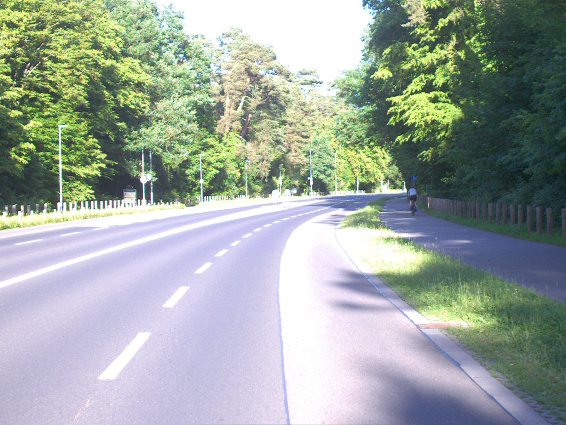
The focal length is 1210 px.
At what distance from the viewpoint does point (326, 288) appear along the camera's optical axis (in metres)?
19.1

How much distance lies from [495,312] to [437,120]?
5625 cm

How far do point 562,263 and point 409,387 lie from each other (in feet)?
48.1

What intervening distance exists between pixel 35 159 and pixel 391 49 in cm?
2296

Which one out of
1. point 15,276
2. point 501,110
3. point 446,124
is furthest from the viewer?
point 446,124

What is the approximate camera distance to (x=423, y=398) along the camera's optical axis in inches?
359

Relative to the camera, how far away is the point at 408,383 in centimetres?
992

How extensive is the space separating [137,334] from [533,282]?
8500 mm

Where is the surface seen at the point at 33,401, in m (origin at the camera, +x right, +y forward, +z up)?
(-1.83, 8.90, -1.37)

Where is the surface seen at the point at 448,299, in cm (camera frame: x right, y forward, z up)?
(227, 1660, -118)

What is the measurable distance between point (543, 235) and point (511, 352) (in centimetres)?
2302

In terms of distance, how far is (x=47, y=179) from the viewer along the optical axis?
73.2m

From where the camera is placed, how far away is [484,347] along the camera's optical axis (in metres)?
11.8

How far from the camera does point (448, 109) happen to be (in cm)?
6918

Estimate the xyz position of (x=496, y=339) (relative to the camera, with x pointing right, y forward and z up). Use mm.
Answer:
(2199, 12529, -1298)

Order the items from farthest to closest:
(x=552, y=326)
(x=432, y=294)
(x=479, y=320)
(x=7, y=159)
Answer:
(x=7, y=159), (x=432, y=294), (x=479, y=320), (x=552, y=326)

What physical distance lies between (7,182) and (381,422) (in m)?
62.6

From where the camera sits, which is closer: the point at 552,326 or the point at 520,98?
the point at 552,326

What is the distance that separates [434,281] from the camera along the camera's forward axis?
1916cm

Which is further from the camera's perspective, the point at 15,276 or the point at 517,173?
the point at 517,173

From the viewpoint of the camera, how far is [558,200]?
36008 millimetres

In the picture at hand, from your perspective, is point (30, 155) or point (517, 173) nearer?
point (517, 173)

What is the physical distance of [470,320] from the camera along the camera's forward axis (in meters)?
14.4
